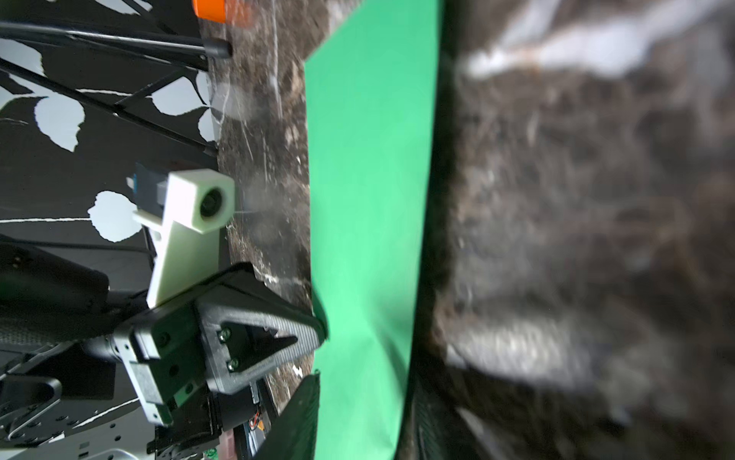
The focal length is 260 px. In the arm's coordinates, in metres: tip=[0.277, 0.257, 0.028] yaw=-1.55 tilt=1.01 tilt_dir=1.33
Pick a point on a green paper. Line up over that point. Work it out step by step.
Green paper: at (371, 72)
Going straight down, the gripper lands at: (397, 366)
Offset right in the picture ≈ -0.015 m
Offset up in the picture ≈ 0.102 m
Picture right, in the arm's axes = (cos(yaw), sin(yaw)) = (cos(-1.55), sin(-1.55)) = (0.021, -1.000)
Picture up, in the arm's axes = (-sin(yaw), cos(yaw)) = (1.000, 0.021)
Move = offset right * picture right + offset up * picture up = -0.015 * (0.021, -1.000) + 0.102 * (1.000, 0.021) = (0.102, 0.017) m
Goal = tip + move = (0.277, 0.257) + (0.102, 0.017) = (0.379, 0.274) m
Distance to move = sqrt(0.102^2 + 0.017^2) = 0.103 m
Lined up to begin with (within 0.02 m)? 0.103 >= 0.02, so no
